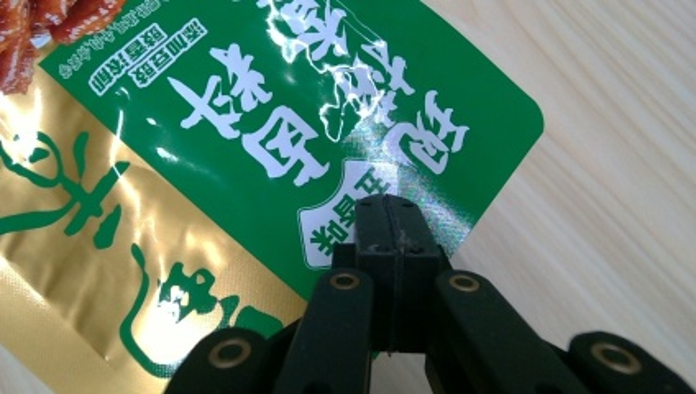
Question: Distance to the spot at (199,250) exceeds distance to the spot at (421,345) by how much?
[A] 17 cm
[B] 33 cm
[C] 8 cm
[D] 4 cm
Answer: [D]

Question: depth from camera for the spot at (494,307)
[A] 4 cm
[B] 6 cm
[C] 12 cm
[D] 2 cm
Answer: [B]

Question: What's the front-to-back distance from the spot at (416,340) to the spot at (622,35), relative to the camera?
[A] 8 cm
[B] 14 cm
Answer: [A]

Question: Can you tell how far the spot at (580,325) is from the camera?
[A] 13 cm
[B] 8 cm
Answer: [A]

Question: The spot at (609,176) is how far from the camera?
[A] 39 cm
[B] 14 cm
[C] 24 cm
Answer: [B]

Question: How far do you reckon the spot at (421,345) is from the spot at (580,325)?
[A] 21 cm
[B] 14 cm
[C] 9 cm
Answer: [C]

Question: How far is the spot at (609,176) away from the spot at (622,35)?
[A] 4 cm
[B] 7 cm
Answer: [B]

